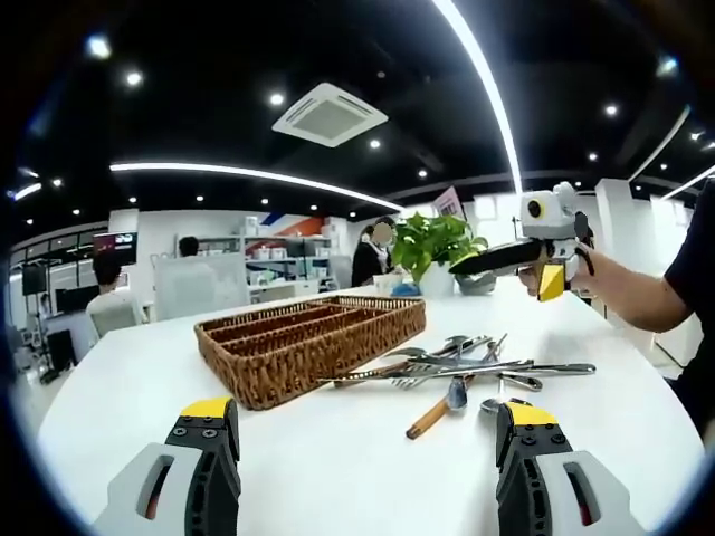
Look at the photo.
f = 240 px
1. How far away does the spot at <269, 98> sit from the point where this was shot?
160cm
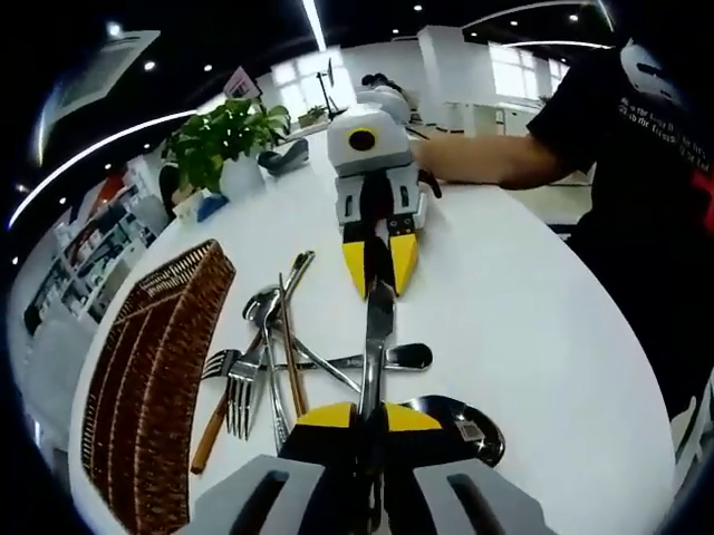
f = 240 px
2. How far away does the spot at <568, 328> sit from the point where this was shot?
12cm
